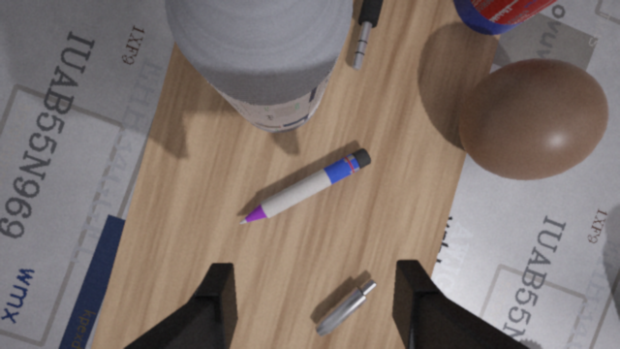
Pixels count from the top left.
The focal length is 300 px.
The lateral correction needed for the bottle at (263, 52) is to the left.
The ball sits 5.0 in from the gripper's fingertips.
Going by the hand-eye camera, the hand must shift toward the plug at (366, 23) up.
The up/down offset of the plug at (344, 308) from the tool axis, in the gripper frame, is 2.4 in down.
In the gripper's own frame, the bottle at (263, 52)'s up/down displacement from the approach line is 3.1 in up.
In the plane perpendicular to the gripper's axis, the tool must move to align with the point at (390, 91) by 2.1 in right and 2.8 in up.
